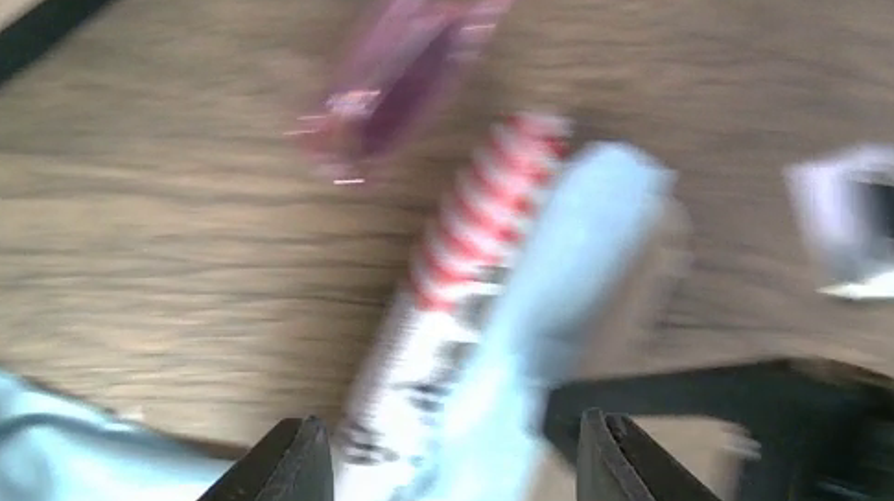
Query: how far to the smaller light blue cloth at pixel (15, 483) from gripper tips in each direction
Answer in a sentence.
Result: Relative to the gripper's fingertips, the smaller light blue cloth at pixel (15, 483) is positioned 121 mm to the left, 84 mm down and 74 mm forward.
